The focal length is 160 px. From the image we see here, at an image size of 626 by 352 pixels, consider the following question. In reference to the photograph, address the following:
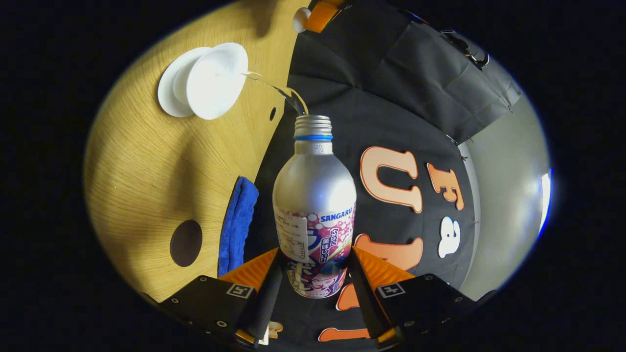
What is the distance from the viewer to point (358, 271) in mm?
91

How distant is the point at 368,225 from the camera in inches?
18.38

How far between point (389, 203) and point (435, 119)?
2.262 ft

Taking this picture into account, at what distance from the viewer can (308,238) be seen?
0.09 metres

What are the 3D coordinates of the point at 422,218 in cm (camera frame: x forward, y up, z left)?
(50.5, -17.8, -44.2)

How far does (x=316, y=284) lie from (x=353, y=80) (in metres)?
0.81

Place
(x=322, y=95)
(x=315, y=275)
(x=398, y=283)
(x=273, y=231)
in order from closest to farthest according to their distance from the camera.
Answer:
(x=398, y=283), (x=315, y=275), (x=273, y=231), (x=322, y=95)

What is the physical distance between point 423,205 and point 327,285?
0.62 metres

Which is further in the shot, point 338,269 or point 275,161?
point 275,161

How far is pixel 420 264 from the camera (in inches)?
16.52

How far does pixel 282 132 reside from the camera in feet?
1.90

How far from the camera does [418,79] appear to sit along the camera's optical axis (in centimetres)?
45.5

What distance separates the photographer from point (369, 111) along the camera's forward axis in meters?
0.60

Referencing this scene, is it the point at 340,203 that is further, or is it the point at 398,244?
the point at 398,244

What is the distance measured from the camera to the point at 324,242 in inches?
3.58

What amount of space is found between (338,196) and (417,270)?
0.64 m

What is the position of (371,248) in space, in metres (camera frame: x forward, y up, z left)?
(0.434, -0.250, -0.184)

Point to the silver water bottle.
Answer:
[313,196]
